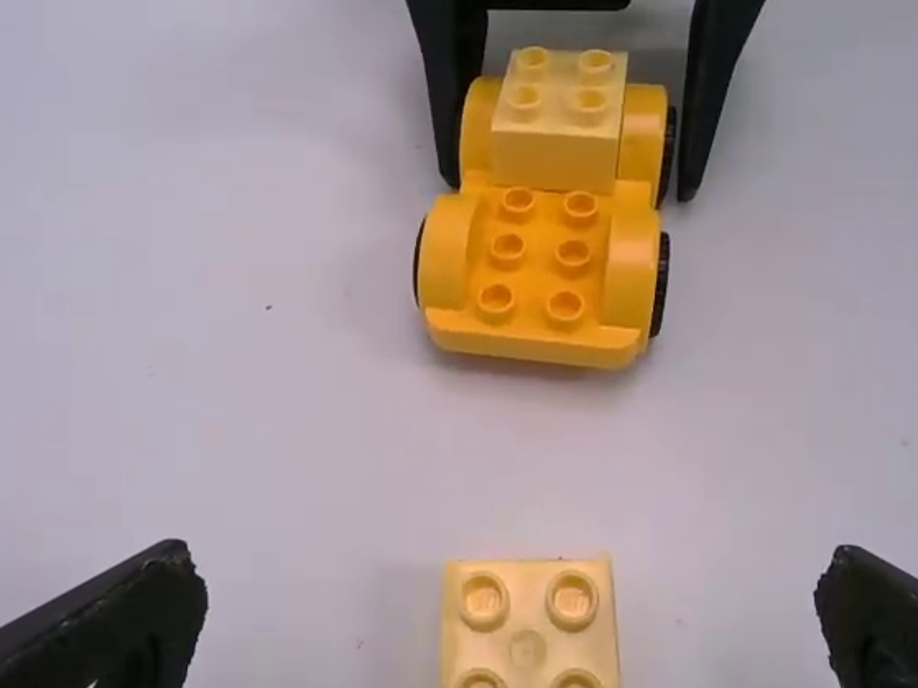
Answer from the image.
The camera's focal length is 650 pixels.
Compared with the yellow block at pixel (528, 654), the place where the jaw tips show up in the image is higher.
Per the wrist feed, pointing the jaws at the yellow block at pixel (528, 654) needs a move down.
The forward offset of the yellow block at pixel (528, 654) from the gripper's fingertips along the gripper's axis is 7 mm.
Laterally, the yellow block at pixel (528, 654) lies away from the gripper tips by 4 mm right.
